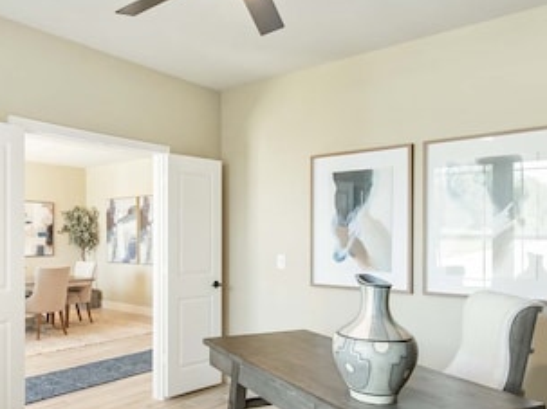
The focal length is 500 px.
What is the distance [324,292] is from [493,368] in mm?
1598

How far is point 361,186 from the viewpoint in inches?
148

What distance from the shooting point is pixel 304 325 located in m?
4.03

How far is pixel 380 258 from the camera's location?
11.9ft

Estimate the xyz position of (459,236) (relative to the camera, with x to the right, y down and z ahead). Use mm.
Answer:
(1155, 211, 3321)

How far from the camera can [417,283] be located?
348cm

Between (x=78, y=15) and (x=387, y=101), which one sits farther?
(x=387, y=101)

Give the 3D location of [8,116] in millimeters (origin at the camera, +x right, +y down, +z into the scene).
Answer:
(-1657, -551, 2943)

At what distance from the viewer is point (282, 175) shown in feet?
13.9

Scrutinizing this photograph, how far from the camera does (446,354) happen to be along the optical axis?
3.37 meters

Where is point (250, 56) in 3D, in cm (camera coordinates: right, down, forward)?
(-20, -111, 378)

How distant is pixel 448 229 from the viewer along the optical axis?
337cm

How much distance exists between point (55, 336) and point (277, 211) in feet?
12.1

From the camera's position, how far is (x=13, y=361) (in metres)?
2.83

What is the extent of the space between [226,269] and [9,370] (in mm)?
2122

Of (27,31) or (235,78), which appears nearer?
(27,31)

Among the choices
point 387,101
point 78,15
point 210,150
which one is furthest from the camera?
point 210,150

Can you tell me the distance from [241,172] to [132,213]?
393 cm

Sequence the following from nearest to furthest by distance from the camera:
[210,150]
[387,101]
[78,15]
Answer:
[78,15], [387,101], [210,150]

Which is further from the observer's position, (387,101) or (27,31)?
(387,101)

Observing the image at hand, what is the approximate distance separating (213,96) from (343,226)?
1.77m

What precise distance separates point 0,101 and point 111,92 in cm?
87

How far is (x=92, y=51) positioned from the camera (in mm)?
3492
